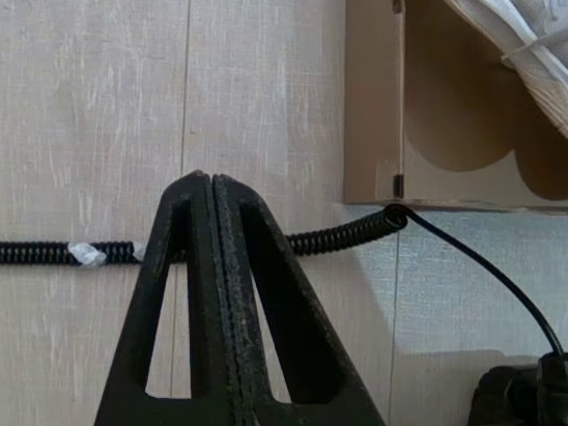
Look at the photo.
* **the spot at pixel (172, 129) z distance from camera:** 63.1 cm
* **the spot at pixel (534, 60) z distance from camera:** 54.4 cm
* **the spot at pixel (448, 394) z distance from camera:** 68.4 cm
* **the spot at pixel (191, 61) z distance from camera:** 63.5 cm
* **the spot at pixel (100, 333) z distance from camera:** 61.3 cm
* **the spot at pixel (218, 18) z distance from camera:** 64.1 cm
